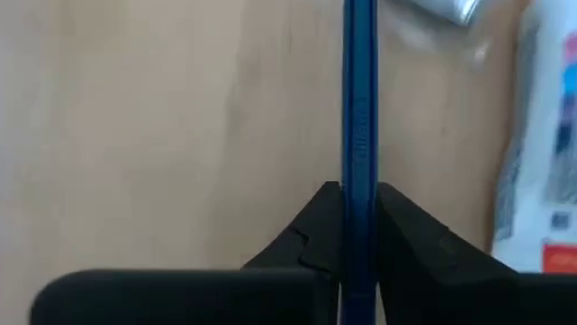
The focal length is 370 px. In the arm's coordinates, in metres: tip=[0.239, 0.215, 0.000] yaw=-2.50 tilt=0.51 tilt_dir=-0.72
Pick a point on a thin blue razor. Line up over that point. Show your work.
Thin blue razor: pixel (360, 97)
Where the gripper would land: (363, 195)
Error right in the picture ≈ 0.000 m
Error up in the picture ≈ 0.026 m
Picture right, in the arm's axes = (cos(yaw), sin(yaw)) = (cos(-2.50), sin(-2.50)) = (-0.801, -0.598)
Picture up, in the arm's axes = (-sin(yaw), cos(yaw)) = (0.598, -0.801)
Move = error right * picture right + error up * picture up = 0.000 * (-0.801, -0.598) + 0.026 * (0.598, -0.801) = (0.016, -0.021) m
Target = tip + move = (0.239, 0.215) + (0.016, -0.021) = (0.255, 0.194) m
Distance to move = sqrt(0.016^2 + (-0.021)^2) = 0.026 m
Lined up to begin with (within 0.02 m)? 0.026 >= 0.02, so no
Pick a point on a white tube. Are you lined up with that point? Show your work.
White tube: pixel (562, 97)
Where the gripper would land: (363, 195)
Error right in the picture ≈ 0.056 m
Error up in the picture ≈ 0.028 m
Picture right, in the arm's axes = (cos(yaw), sin(yaw)) = (cos(-2.50), sin(-2.50)) = (-0.801, -0.598)
Picture up, in the arm's axes = (-sin(yaw), cos(yaw)) = (0.598, -0.801)
Move = error right * picture right + error up * picture up = 0.056 * (-0.801, -0.598) + 0.028 * (0.598, -0.801) = (-0.028, -0.056) m
Target = tip + move = (0.239, 0.215) + (-0.028, -0.056) = (0.211, 0.159) m
Distance to move = sqrt((-0.028)^2 + (-0.056)^2) = 0.063 m
Lined up (within 0.02 m)? 0.063 >= 0.02, so no
